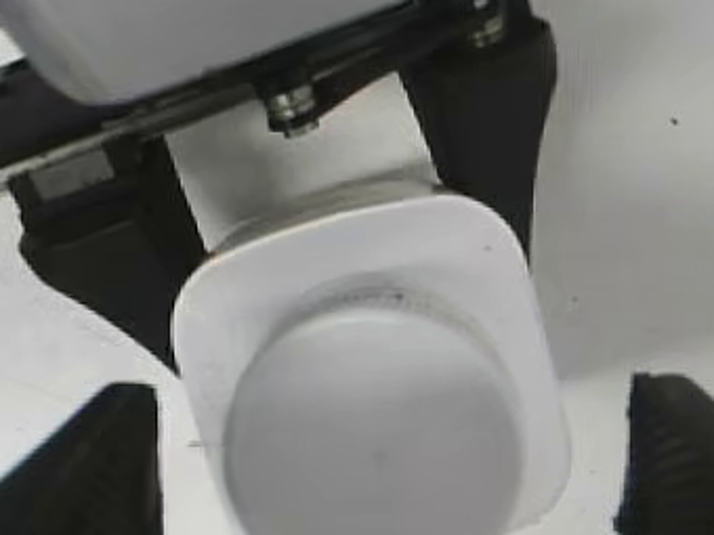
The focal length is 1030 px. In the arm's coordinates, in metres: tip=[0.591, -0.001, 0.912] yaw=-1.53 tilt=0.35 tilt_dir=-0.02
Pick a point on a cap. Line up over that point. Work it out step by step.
Cap: pixel (372, 468)
Going straight down, the gripper lands at: (395, 432)
Gap right in the image ≈ -0.002 m
Gap up in the image ≈ -0.004 m
Image right, in the arm's axes = (cos(yaw), sin(yaw)) = (cos(-1.53), sin(-1.53)) = (0.041, -0.999)
Image up, in the arm's axes = (-sin(yaw), cos(yaw)) = (0.999, 0.041)
Move = gap right · image right + gap up · image up = -0.002 · (0.041, -0.999) + (-0.004) · (0.999, 0.041) = (-0.004, 0.002) m
Target = tip + move = (0.591, -0.001) + (-0.004, 0.002) = (0.587, 0.001) m
Length of the move = √((-0.004)² + 0.002²) = 0.004 m
Lined up already (within 0.02 m)? 0.004 < 0.02, so yes
